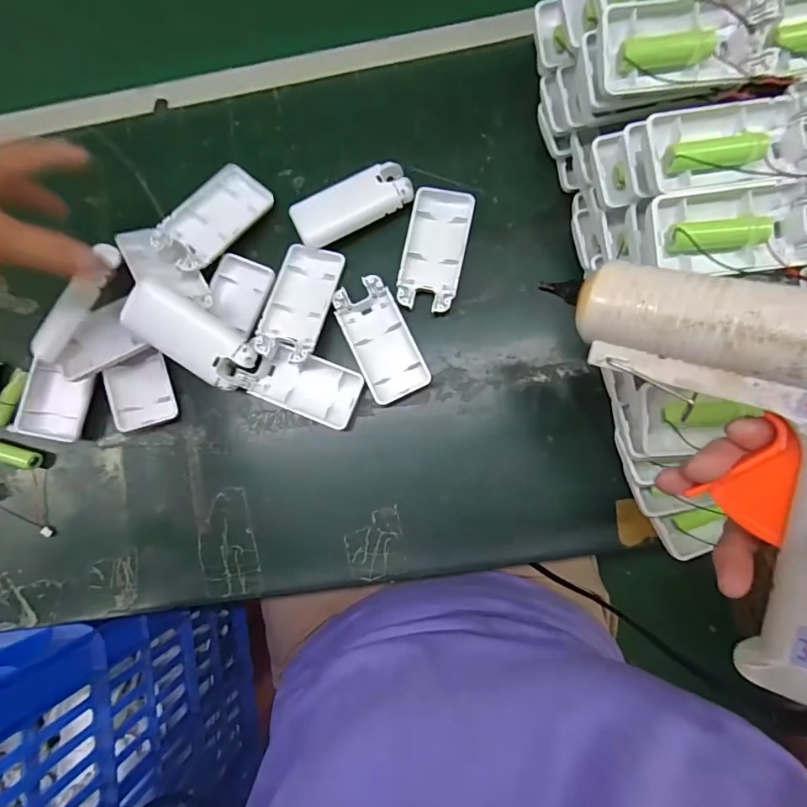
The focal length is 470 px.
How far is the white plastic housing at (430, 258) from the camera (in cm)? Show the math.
Opposite edges: (458, 191), (432, 312)
Actual size ≈ 9.6 cm
Size in pixels = sqrt((458 - 432)^2 + (312 - 191)^2) = 124 px
Distance = focal length * actual size / size in pixels = 470 * 9.6 / 124 = 36.4 cm
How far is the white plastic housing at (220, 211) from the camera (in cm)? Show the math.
Opposite edges: (166, 260), (254, 178)
Actual size ≈ 9.3 cm
Size in pixels = sqrt((254 - 166)^2 + (260 - 178)^2) = 120 px
Distance = focal length * actual size / size in pixels = 470 * 9.3 / 120 = 36.4 cm
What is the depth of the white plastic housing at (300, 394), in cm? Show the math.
Opposite edges: (237, 372), (351, 419)
Actual size ≈ 9.5 cm
Size in pixels = sqrt((351 - 237)^2 + (419 - 372)^2) = 123 px
Distance = focal length * actual size / size in pixels = 470 * 9.5 / 123 = 36.3 cm
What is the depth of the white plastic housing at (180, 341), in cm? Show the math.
Opposite edges: (131, 290), (251, 369)
Actual size ≈ 10.4 cm
Size in pixels = sqrt((251 - 131)^2 + (369 - 290)^2) = 144 px
Distance = focal length * actual size / size in pixels = 470 * 10.4 / 144 = 33.9 cm
